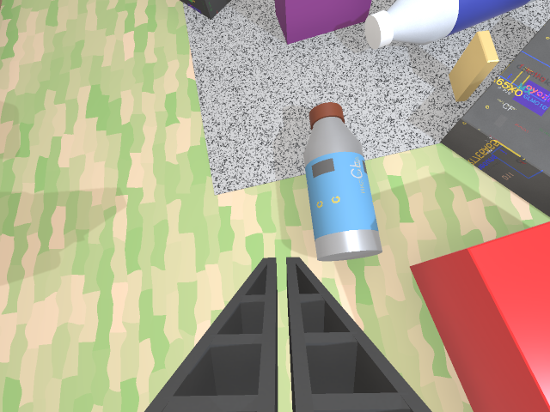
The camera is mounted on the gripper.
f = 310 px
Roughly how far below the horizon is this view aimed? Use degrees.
about 72°

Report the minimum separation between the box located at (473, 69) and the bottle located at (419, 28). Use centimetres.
about 2.9 centimetres

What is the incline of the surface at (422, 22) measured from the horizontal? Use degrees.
about 63°

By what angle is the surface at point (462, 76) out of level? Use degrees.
about 90°

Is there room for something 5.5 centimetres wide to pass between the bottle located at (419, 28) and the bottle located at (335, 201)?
yes

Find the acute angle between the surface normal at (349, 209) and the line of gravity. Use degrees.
about 3°

